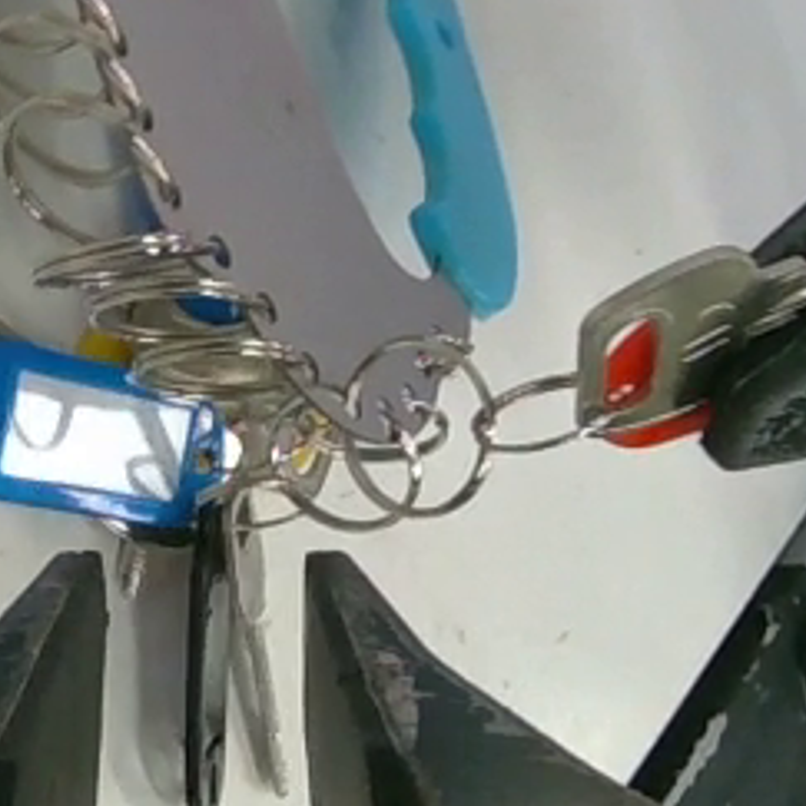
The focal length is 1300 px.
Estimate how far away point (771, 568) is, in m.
0.383
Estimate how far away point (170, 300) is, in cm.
17.8
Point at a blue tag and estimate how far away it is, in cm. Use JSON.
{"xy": [34, 429], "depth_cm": 17.7}
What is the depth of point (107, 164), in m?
0.200
